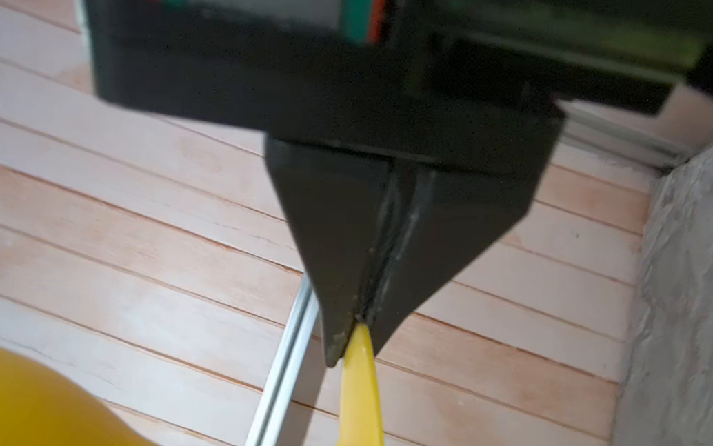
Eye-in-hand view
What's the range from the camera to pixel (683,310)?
46.4 cm

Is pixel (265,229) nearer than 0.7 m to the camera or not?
yep

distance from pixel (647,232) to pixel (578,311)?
12.3 cm

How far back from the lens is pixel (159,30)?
6.2 cm

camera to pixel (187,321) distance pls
53.4 cm

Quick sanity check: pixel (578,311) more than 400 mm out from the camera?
yep

